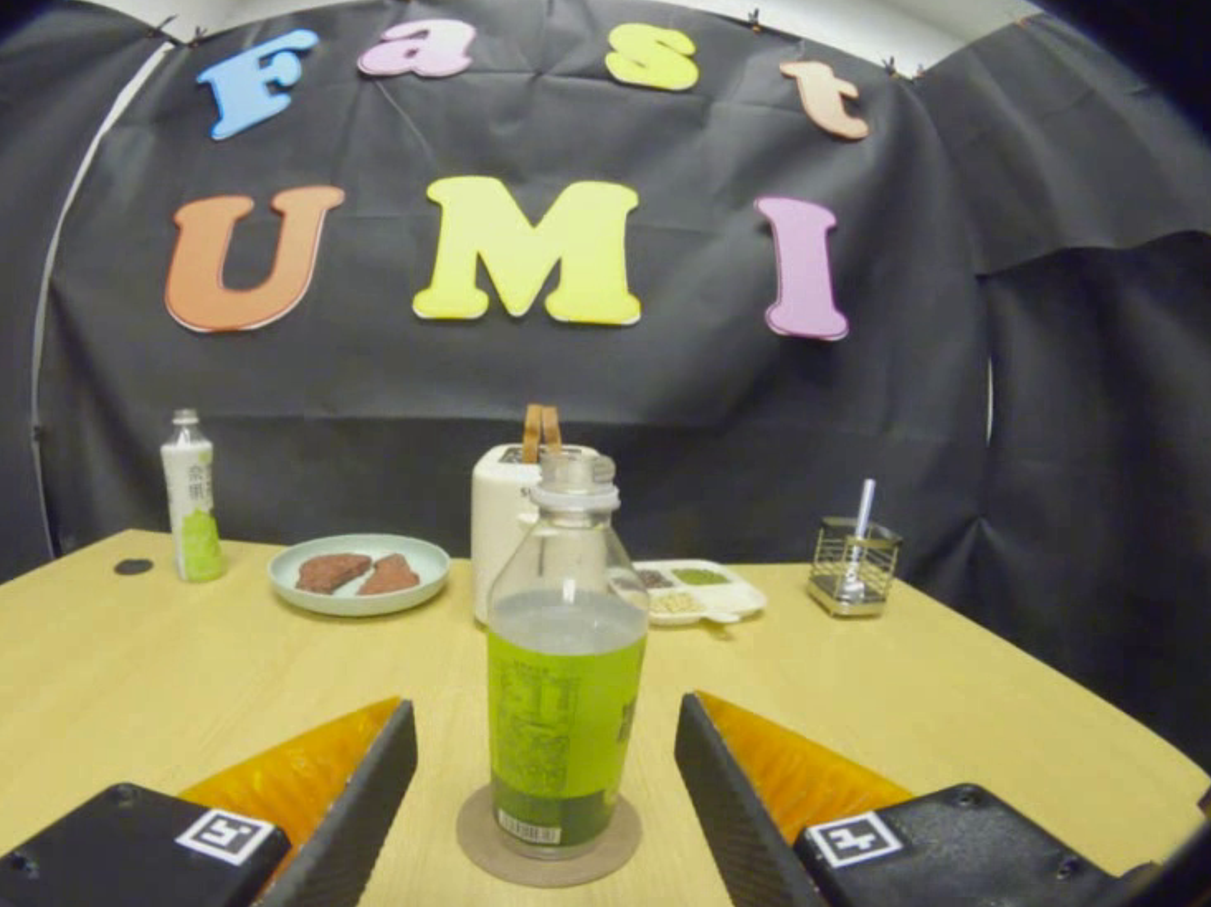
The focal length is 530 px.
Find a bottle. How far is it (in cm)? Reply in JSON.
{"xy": [567, 592], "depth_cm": 16.6}
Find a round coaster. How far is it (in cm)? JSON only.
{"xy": [546, 873], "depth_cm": 17.2}
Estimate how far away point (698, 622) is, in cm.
47.4
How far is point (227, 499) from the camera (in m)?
0.66
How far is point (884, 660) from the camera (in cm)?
38.1
